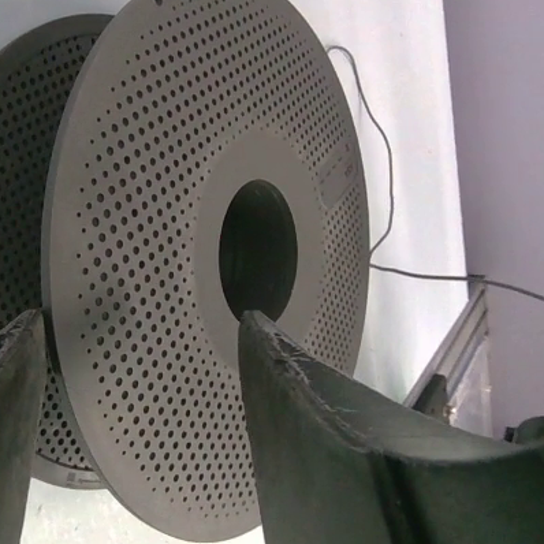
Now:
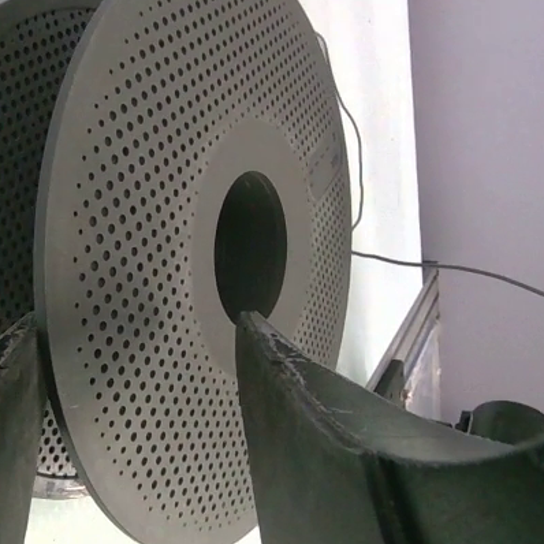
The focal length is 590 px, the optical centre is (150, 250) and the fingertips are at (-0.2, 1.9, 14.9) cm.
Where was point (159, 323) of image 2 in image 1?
[161, 317]
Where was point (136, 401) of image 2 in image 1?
[143, 399]
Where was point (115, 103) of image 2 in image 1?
[117, 117]
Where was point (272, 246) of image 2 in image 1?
[283, 252]
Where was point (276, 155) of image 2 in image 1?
[284, 164]
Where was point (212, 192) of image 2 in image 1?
[214, 197]
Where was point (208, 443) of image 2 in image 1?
[216, 443]
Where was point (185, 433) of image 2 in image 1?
[193, 433]
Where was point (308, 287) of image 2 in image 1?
[320, 292]
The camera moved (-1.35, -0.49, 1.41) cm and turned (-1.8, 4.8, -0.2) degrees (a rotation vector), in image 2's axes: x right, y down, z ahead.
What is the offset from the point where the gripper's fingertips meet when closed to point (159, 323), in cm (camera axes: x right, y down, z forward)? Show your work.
In image 1: (161, 317)
Lens distortion: small
Corrected for the turn = (161, 317) rotated by (1.8, -4.8, 0.2) degrees = (111, 298)
Disparity in x = 111 − 159 = -48 px
Pixels from centre = 111 − 150 = -39 px
Depth = (focal length × move right − pixels from centre × move ahead) / disparity = (590 × (-1.35) − (-39) × 1.41) / (-48) = (-796.5 − (-54.99)) / (-48) = -741.51 / (-48) = 15.4 cm
Right of the camera = (x − centre x) × depth / focal length = (159 − 150) × 15.4 / 590 = 0.2 cm
Down from the camera = (y − centre y) × depth / focal length = (323 − 250) × 15.4 / 590 = 1.9 cm
Offset = (right, down, depth) − fingertips = (0.2, 1.9, 15.4) − (-0.2, 1.9, 14.9) = (0.4, 0.0, 0.5) cm
Is that point where the fingertips would close? yes
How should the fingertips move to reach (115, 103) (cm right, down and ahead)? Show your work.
In image 1: (117, 117)
Lens distortion: small
Corrected for the turn = (117, 117) rotated by (1.8, -4.8, 0.2) degrees = (67, 96)
Disparity in x = 67 − 115 = -48 px
Pixels from centre = 67 − 150 = -83 px
Depth = (focal length × move right − pixels from centre × move ahead) / disparity = (590 × (-1.35) − (-83) × 1.41) / (-48) = (-796.5 − (-117.03)) / (-48) = -679.47 / (-48) = 14.2 cm
Right of the camera = (x − centre x) × depth / focal length = (115 − 150) × 14.2 / 590 = -0.8 cm
Down from the camera = (y − centre y) × depth / focal length = (103 − 250) × 14.2 / 590 = -3.5 cm
Offset = (right, down, depth) − fingertips = (-0.8, -3.5, 14.2) − (-0.2, 1.9, 14.9) = (-0.6, -5.4, -0.7) cm
Is that point where the fingertips would close? no
